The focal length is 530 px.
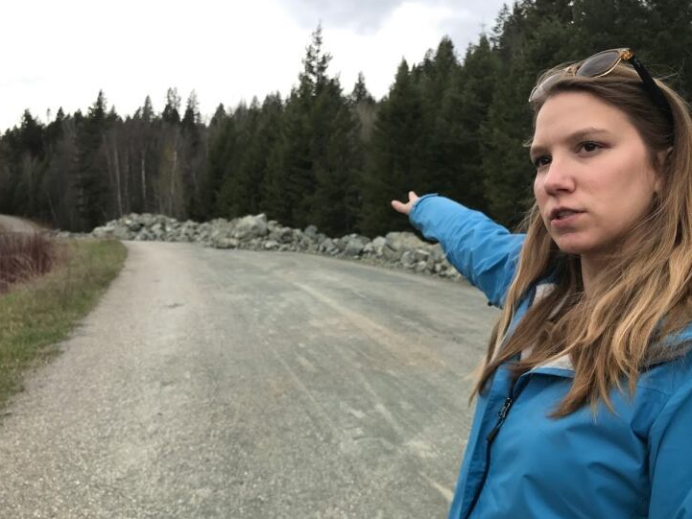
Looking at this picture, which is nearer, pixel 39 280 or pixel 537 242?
pixel 537 242

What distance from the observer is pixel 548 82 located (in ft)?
4.53

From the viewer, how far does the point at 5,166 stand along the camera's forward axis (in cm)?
7298

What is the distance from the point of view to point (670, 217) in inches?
45.9

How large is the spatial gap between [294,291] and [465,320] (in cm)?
375

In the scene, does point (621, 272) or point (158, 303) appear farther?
point (158, 303)

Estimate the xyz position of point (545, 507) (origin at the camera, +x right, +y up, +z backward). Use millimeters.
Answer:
(412, -510, -1089)

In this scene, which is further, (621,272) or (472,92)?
(472,92)

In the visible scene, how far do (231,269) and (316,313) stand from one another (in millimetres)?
6513

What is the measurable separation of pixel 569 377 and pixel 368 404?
144 inches

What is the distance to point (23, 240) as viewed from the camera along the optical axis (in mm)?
14962

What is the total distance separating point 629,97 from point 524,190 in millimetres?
17327

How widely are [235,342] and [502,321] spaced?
5.48 m

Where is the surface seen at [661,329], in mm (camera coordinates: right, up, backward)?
(612, -136, -1024)

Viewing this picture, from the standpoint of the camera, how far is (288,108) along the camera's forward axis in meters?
40.9

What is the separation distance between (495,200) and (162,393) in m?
15.8

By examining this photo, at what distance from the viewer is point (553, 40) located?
17.2 metres

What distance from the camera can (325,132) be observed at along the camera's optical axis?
3108 cm

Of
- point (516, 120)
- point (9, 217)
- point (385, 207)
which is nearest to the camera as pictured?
point (516, 120)

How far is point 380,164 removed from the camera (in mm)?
24630

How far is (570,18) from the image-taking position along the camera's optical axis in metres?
22.7

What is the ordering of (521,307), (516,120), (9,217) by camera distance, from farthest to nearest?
(9,217)
(516,120)
(521,307)

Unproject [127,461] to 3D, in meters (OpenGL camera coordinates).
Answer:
(-1.50, -1.39, -3.65)
